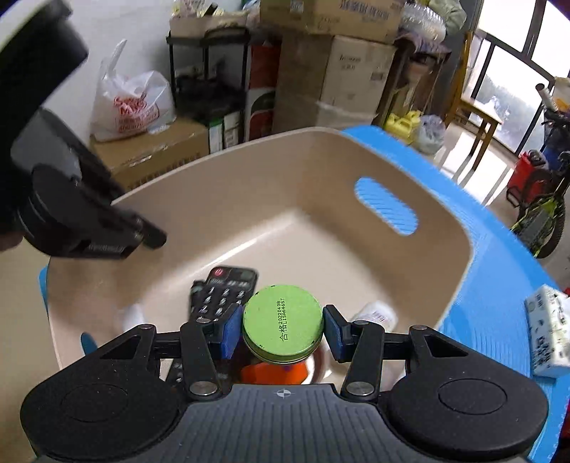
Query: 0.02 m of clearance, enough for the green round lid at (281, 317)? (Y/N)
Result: N.
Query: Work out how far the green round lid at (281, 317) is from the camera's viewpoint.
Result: Roughly 0.125 m.
